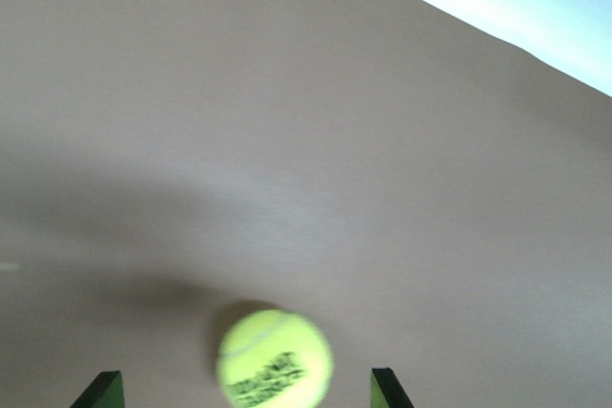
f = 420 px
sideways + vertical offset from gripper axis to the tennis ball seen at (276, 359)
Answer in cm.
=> 1.2 cm right and 2.4 cm down
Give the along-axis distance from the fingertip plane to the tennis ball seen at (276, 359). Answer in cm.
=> 7.3 cm
